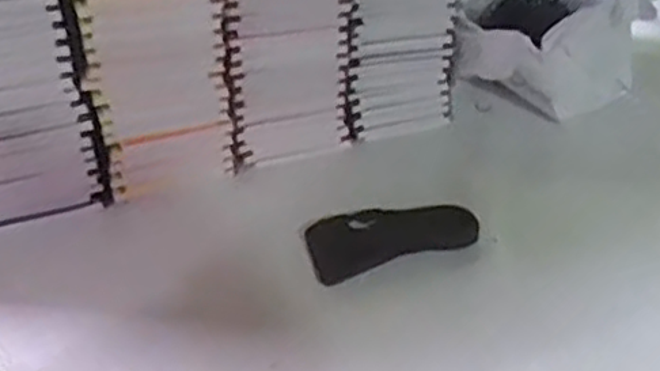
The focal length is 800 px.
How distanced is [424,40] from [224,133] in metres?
0.18

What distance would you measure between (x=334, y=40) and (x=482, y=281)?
0.21 m

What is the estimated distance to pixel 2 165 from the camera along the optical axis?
1.872 feet

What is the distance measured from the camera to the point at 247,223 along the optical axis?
64.5cm

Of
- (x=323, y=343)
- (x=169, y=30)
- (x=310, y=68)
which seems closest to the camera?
(x=323, y=343)

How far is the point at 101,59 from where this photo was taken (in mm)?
549

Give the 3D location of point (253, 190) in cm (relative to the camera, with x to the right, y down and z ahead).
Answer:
(-5.9, 0.5, 64.8)

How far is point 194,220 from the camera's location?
0.63 metres

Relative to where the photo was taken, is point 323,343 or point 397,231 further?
point 397,231

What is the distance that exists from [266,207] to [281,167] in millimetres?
34

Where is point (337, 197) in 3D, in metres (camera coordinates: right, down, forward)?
(0.007, 0.011, 0.678)

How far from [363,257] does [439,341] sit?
0.09 metres

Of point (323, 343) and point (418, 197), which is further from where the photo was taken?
point (418, 197)

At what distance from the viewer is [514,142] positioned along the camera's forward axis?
2.183 feet

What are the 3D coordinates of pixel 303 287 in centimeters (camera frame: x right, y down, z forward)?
(-1.7, 6.9, 54.3)

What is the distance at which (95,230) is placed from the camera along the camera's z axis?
2.004ft

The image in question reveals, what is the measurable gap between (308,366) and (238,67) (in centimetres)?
23.1

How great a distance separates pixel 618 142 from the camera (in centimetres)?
67.6

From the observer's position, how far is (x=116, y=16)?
21.04 inches

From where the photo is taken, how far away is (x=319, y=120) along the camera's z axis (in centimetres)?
65.0

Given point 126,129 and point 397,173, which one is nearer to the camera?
point 126,129

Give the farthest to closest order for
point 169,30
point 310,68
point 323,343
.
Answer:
point 310,68 → point 169,30 → point 323,343

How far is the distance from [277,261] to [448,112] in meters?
0.22
